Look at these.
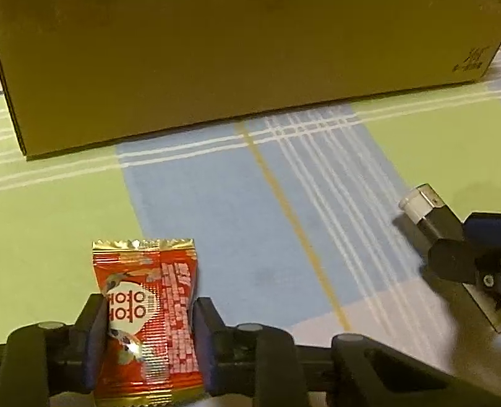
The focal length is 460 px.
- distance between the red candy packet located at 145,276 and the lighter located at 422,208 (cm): 13.2
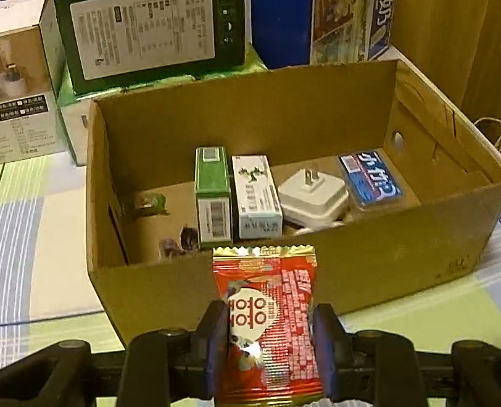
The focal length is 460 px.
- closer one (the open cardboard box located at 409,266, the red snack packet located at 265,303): red snack packet
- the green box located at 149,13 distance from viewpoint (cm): 44.8
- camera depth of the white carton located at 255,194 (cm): 43.7
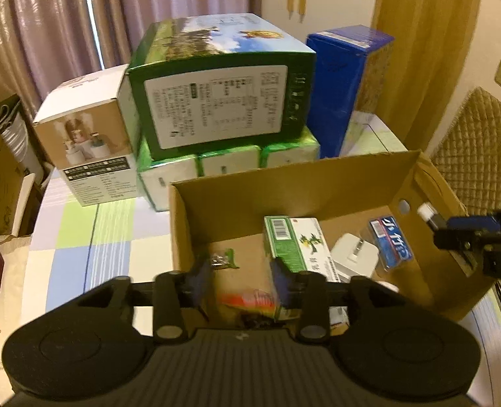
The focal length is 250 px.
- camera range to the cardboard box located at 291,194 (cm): 28.5
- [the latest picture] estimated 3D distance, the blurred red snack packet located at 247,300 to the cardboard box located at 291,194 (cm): 13.5
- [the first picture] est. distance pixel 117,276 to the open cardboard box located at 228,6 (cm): 11.9
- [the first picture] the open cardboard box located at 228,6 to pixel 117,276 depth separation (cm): 2.5
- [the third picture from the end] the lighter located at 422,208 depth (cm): 21.1
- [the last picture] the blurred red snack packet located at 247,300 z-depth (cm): 27.8
